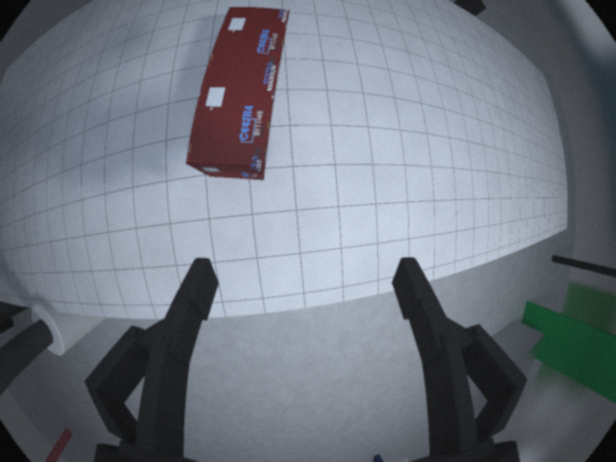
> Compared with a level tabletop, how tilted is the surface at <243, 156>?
0 degrees
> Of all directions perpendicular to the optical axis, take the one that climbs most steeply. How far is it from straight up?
78 degrees
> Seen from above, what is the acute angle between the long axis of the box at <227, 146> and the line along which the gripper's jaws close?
85 degrees
